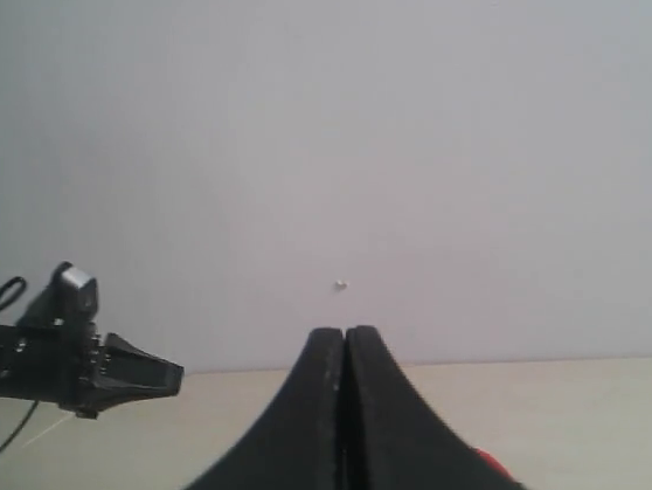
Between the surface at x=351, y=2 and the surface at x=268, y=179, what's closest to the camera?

The surface at x=351, y=2 sits closer.

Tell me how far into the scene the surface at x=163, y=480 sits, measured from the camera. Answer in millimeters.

That's 716 mm.

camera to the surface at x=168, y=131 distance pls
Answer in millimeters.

That's 851 mm.

